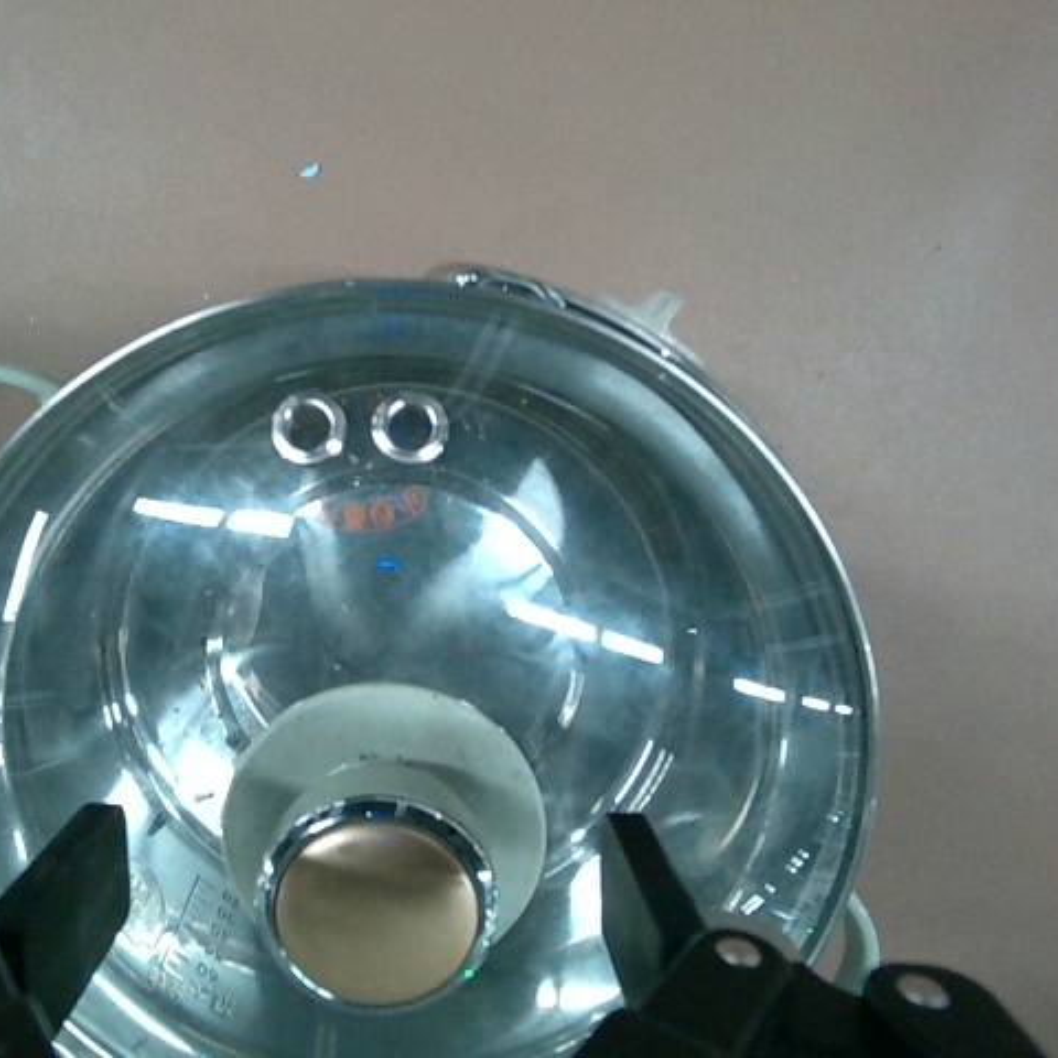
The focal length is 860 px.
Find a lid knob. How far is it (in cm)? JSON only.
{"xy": [380, 891], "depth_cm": 15.0}
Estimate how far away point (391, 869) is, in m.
0.15
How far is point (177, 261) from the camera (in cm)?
31.7
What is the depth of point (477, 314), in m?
0.19
